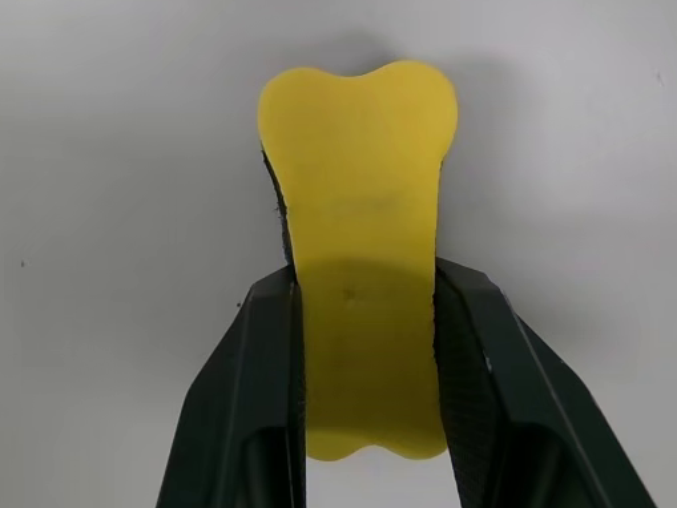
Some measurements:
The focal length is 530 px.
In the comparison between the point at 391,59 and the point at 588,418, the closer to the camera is the point at 588,418.
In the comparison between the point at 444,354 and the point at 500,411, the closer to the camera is the point at 500,411.
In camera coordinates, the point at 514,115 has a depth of 11 centimetres.
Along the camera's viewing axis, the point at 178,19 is 10 centimetres out.
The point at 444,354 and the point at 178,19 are 8 centimetres apart.
